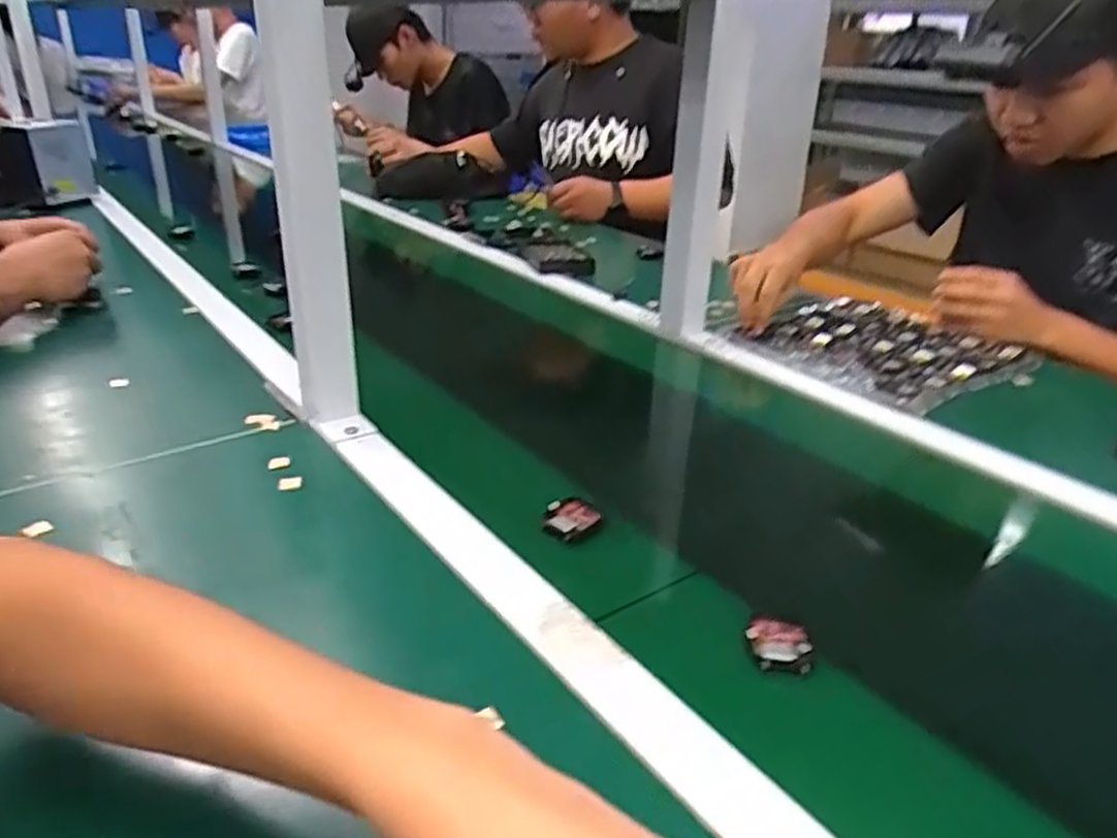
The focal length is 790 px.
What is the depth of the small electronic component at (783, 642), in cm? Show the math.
Edge pixels: (747, 646), (813, 646)
Actual size ≈ 4.0 cm
Apparent size = 813 − 747 = 66 px
Distance = focal length × actual size / apparent size = 790 × 4.0 / 66 = 47.9 cm
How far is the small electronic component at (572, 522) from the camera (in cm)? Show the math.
Edge pixels: (543, 520), (602, 520)
Actual size ≈ 4.4 cm
Apparent size = 602 − 543 = 59 px
Distance = focal length × actual size / apparent size = 790 × 4.4 / 59 = 58.9 cm
